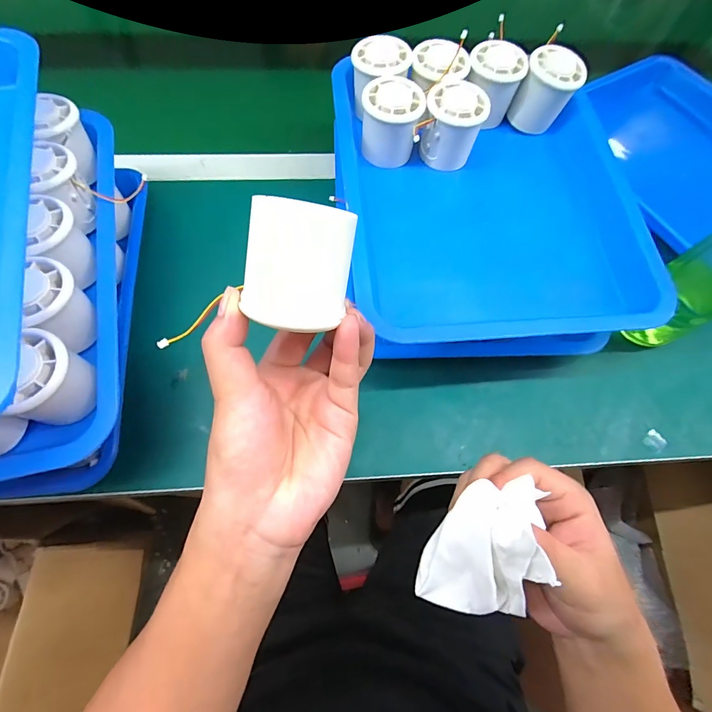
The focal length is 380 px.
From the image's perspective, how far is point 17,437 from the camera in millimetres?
273

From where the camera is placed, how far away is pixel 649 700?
0.766 ft

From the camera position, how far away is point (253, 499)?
187mm

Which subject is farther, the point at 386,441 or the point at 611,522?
the point at 611,522

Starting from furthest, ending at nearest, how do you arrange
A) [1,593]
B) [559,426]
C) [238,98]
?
[238,98] > [1,593] > [559,426]

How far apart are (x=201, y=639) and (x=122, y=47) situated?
1322 millimetres

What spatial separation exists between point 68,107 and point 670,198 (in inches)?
32.83

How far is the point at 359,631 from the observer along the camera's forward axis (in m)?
0.417

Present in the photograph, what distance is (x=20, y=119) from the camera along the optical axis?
270 millimetres

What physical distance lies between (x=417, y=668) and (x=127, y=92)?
1397 mm

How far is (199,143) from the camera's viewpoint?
1192 mm

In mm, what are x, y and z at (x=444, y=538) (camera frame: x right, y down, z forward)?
(49, 101, 209)

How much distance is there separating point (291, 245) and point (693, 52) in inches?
50.08

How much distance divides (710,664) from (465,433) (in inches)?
29.54

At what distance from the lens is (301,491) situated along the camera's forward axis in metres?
0.197

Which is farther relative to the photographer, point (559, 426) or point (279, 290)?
point (559, 426)

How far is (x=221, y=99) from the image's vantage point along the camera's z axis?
1.145 metres

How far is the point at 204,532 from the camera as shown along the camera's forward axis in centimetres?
19.8

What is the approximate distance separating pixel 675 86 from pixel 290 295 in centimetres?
74.2

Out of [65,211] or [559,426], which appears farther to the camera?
[559,426]

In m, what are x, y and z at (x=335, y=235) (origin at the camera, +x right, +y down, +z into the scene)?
(-0.011, -0.062, 0.194)

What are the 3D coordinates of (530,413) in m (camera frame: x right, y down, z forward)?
(0.172, 0.057, 0.374)

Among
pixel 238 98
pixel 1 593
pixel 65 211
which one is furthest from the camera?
pixel 238 98
